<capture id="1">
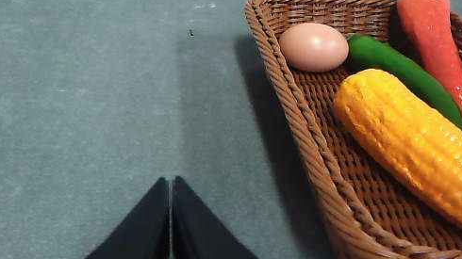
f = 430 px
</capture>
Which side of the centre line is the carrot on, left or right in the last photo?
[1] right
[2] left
[1] right

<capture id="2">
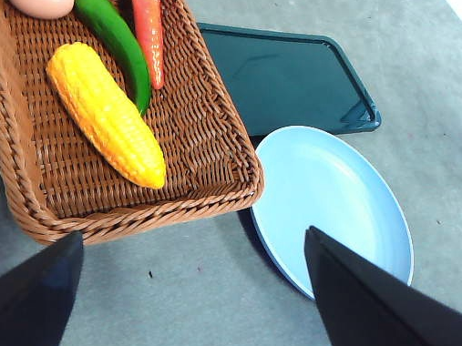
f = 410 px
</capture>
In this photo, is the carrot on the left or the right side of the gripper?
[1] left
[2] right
[1] left

